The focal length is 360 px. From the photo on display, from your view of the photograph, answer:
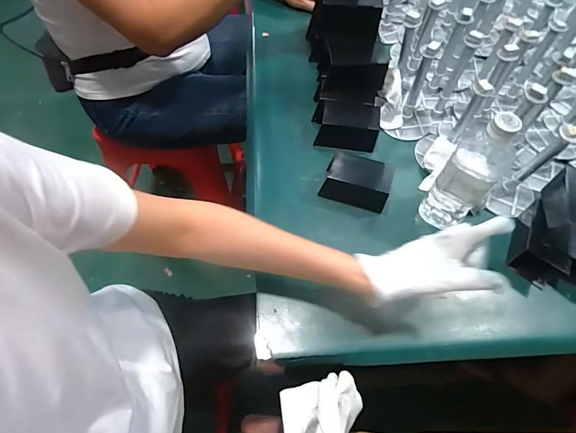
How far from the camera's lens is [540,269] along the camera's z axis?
511 mm

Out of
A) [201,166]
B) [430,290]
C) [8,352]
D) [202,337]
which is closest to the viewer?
[8,352]

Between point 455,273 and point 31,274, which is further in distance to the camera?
point 455,273

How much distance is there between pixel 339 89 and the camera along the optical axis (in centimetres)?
60.9

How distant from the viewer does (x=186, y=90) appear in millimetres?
816

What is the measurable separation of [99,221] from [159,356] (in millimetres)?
261

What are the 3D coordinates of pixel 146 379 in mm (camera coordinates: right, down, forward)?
(-181, 208, 458)

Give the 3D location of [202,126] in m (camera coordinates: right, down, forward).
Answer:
(-0.198, -0.210, 0.830)

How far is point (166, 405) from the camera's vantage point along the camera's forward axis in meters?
0.46

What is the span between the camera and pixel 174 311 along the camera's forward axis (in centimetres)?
59.1

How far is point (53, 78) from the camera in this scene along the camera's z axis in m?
0.83

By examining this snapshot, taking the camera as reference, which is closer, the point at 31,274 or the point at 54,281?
the point at 31,274

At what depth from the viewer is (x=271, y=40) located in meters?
0.81

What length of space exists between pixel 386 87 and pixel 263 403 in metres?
0.64

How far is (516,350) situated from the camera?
0.47m

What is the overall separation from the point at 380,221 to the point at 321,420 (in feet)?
0.95

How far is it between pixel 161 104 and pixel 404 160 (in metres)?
0.54

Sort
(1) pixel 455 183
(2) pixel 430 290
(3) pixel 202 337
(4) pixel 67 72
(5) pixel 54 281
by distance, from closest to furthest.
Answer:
(5) pixel 54 281
(2) pixel 430 290
(1) pixel 455 183
(3) pixel 202 337
(4) pixel 67 72

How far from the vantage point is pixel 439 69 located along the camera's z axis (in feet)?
2.11

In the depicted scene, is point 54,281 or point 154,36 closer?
point 54,281

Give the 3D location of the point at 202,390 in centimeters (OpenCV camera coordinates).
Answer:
(-17.2, 35.1, 72.2)

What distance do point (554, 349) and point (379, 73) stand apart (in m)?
0.47

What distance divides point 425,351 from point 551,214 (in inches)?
11.94
